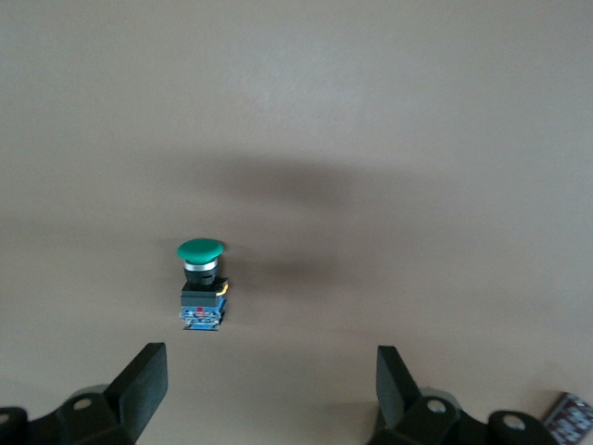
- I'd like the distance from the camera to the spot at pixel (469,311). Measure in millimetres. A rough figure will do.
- 339mm
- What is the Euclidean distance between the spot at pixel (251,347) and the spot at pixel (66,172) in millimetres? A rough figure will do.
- 235mm
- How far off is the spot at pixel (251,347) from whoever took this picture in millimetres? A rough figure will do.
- 356mm
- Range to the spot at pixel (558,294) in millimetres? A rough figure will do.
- 332mm
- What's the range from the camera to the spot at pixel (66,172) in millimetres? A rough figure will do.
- 315mm
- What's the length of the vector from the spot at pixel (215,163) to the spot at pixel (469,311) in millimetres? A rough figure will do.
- 272mm
